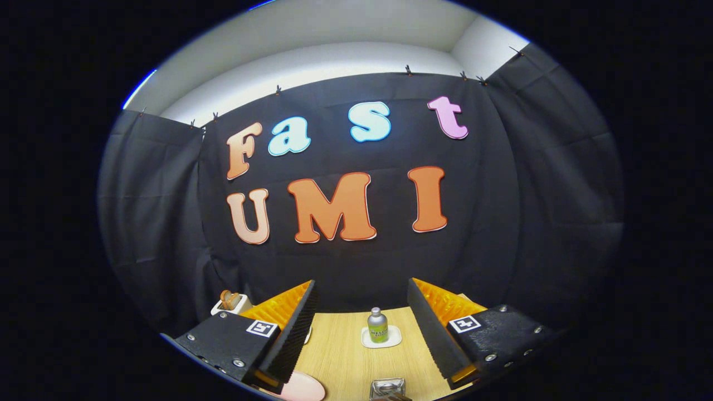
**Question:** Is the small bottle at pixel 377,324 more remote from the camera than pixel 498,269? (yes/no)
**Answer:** no

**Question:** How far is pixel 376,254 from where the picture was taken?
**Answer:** It's 75.8 centimeters away.

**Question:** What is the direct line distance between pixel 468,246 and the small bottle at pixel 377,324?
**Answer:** About 58.6 centimeters apart.

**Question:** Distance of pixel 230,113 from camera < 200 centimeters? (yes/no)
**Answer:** yes

